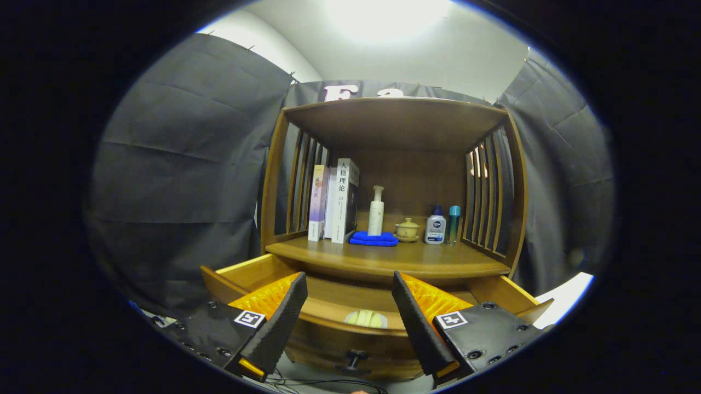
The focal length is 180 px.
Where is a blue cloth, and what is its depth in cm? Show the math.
Pixel: (385, 239)
Opposite edges: (350, 238), (397, 239)
Apparent span = √((397 - 350)² + (239 - 238)²) = 47 px
Real span ≈ 12.9 cm
Distance from the camera = focal length · real span / apparent span = 180 · 12.9 / 47 = 49.4 cm
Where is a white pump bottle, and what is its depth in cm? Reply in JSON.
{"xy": [375, 204], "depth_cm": 54.7}
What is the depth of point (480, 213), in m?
0.428
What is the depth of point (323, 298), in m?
0.328
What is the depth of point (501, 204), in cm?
32.2
